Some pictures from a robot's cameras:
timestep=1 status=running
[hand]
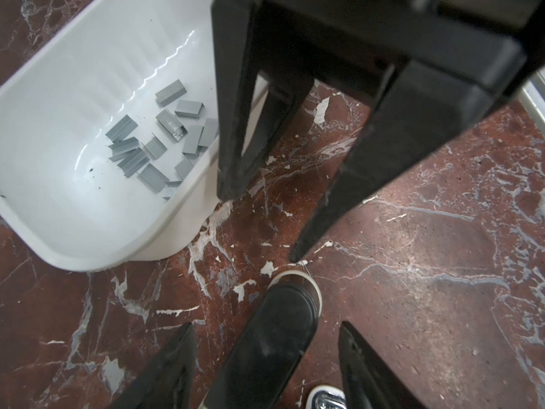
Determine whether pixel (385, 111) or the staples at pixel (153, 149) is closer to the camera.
Pixel (385, 111).
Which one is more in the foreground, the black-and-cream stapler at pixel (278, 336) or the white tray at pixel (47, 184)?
The black-and-cream stapler.
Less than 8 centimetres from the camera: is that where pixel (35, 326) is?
No.
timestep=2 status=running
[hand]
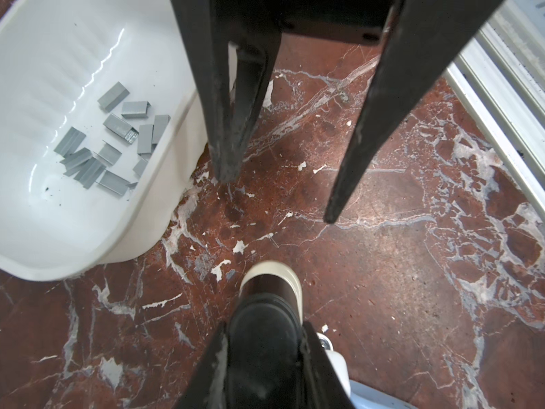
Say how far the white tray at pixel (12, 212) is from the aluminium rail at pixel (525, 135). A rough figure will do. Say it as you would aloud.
Forty-one centimetres.
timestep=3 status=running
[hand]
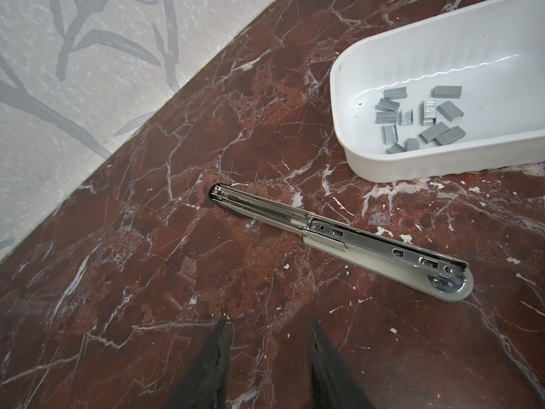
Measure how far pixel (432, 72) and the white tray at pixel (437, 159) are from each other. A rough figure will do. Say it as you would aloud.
Sixteen centimetres.
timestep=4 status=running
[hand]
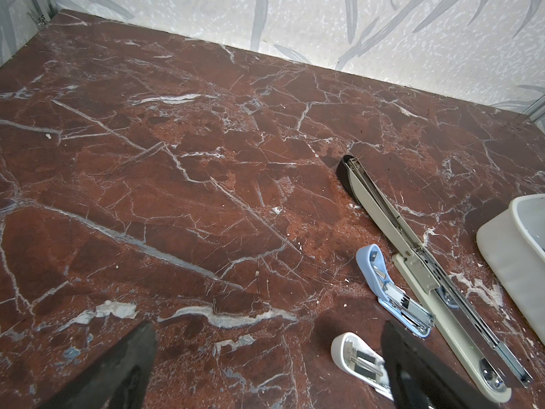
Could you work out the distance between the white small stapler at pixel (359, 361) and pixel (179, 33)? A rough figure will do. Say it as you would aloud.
Fifty-seven centimetres.
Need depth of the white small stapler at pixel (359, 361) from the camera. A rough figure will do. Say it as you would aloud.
Twenty centimetres.
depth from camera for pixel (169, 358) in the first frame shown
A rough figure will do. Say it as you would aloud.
Seven centimetres.
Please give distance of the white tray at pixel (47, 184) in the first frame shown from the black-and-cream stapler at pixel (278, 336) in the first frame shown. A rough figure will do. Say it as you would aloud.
Twenty centimetres.
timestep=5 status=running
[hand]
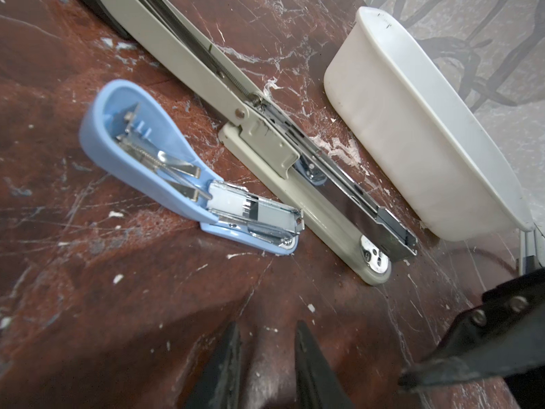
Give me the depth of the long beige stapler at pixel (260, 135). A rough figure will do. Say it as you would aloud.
Fourteen centimetres.
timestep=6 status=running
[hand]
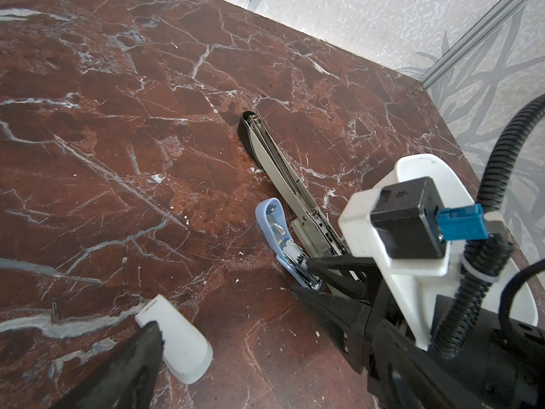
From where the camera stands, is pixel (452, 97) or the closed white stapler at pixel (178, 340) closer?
The closed white stapler at pixel (178, 340).
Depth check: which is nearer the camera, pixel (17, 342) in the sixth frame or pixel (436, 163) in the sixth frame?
Pixel (17, 342) in the sixth frame.
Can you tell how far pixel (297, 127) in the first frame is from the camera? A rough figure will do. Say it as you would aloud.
Twenty centimetres.
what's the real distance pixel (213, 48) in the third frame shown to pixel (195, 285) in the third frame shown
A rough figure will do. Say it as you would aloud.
Forty-seven centimetres.
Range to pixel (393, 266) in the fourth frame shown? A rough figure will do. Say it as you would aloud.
Twenty-eight centimetres.
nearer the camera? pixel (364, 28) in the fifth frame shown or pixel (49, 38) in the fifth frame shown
Pixel (49, 38) in the fifth frame shown.
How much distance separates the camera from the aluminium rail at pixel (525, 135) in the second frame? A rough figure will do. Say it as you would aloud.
Nineteen centimetres.
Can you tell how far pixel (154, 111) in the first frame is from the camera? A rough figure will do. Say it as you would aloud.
Twenty-one centimetres.
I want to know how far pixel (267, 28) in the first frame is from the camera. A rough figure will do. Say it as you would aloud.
Eight centimetres.
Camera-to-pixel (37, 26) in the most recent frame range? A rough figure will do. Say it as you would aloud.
Twenty-four centimetres.
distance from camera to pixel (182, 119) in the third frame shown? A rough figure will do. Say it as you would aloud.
Forty-four centimetres.
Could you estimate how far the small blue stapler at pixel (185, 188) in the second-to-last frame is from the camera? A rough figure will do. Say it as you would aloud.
Ten centimetres.
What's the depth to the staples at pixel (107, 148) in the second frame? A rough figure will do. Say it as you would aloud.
Twenty centimetres.
